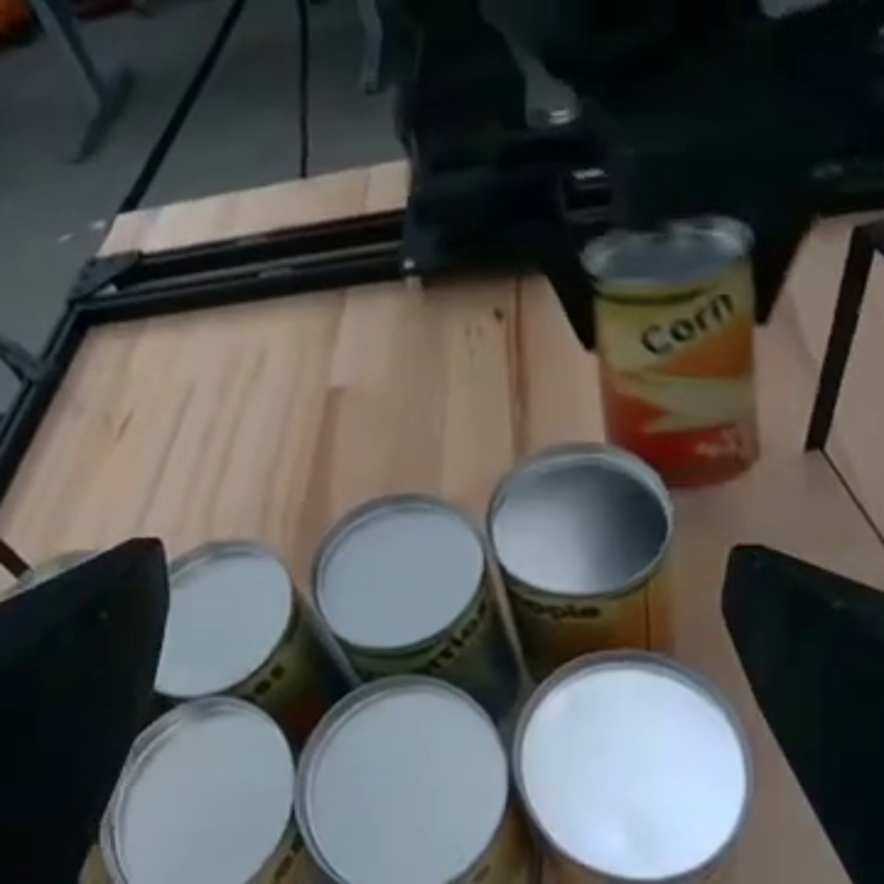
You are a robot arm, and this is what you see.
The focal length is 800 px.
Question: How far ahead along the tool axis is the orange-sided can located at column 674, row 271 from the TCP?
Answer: 21.5cm

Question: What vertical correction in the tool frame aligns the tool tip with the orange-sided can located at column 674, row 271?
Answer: 1.6cm up

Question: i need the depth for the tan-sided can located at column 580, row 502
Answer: 30.2cm

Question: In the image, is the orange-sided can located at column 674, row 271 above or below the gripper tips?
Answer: above

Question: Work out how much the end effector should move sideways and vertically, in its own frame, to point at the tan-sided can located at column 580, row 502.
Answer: 6.0cm right; 6.6cm down

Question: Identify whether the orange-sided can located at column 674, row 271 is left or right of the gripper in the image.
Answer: right

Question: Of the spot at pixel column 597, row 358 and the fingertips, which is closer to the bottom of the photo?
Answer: the fingertips

